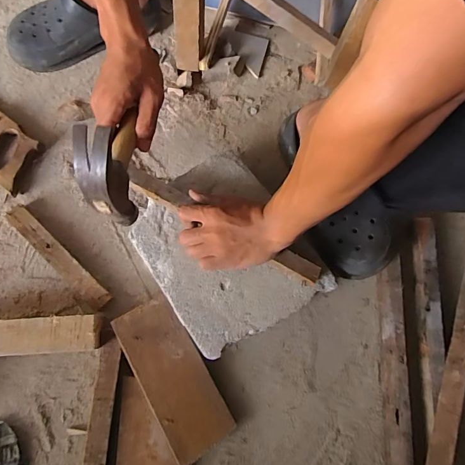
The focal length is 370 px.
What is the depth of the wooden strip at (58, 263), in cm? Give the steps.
Edge pixels: (9, 209), (105, 306)
Real size ≈ 20.6 cm
Apparent size = √((105 − 9)² + (306 − 209)²) = 136 px
Distance from the camera = focal length × real size ÷ apparent size = 370 × 20.6 ÷ 136 = 56.0 cm
